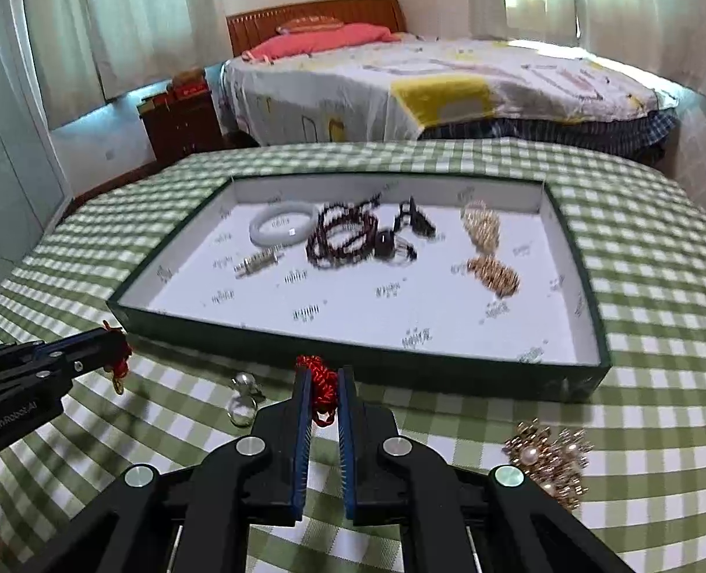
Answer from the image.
Input: Which one is more in the foreground, the surface at [596, 280] or the surface at [593, 146]?
Output: surface at [596, 280]
Input: Is the surface at [618, 405] less than 7 centimetres out from the lens? Yes or no?
Output: no
Input: Between the surface at [593, 146] and the surface at [193, 187], how far is it? [centimetres] Leave out the unit.
Output: 100.8
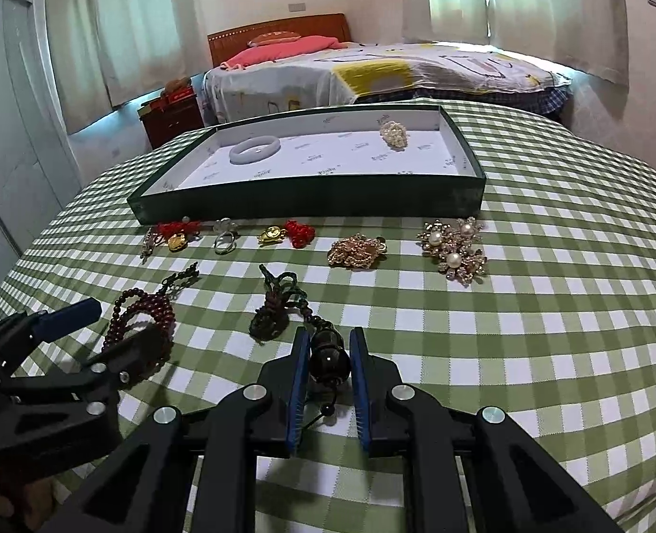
Input: Which one is more in the foreground, the surface at [285, 139] or the surface at [188, 39]?
Output: surface at [285, 139]
Input: Is the surface at [387, 36] less than 400 centimetres out from the lens? Yes or no?
Output: yes
Input: Between the surface at [126, 391] and the surface at [152, 137], how far is it? [centimetres] Leave out the unit.
Output: 226.1
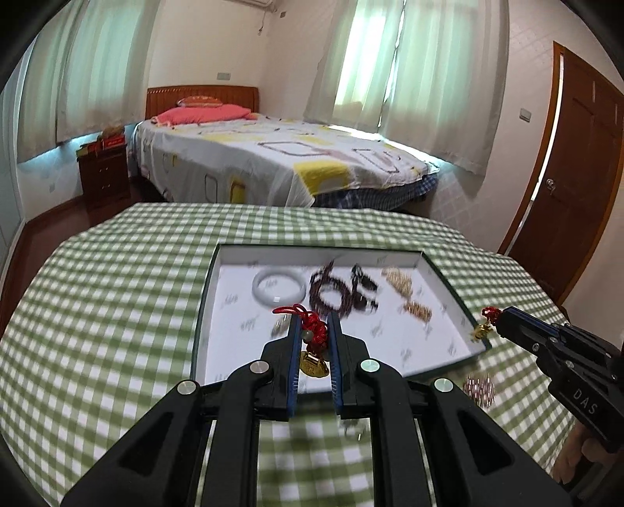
Input: Which one is more in the foreground, the surface at [290, 67] or the surface at [361, 70]?
Output: surface at [361, 70]
Input: Is the surface at [277, 124] less than 110 centimetres out from the lens? Yes or no?
Output: no
Input: Between the surface at [277, 124] and the surface at [292, 206], how far is it? [centimetres] Leave out the unit.
Output: 142.3
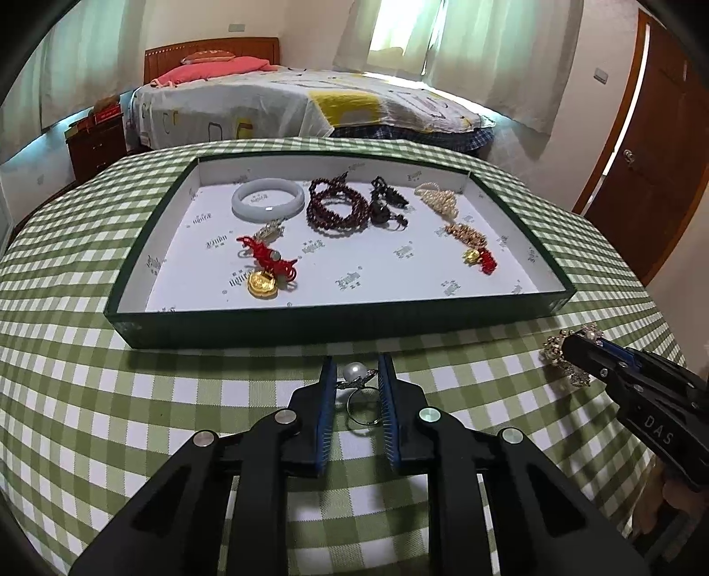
Input: Which one is more in the foreground, the surface at [316, 282] or the surface at [209, 413]?
Output: surface at [209, 413]
Input: Is the surface at [476, 257] less than 48 centimetres out from the lens? Yes or no?
Output: yes
Input: Between the surface at [315, 519] and the surface at [153, 257], how far is it? [centimetres] Leave out the unit.
Output: 19.0
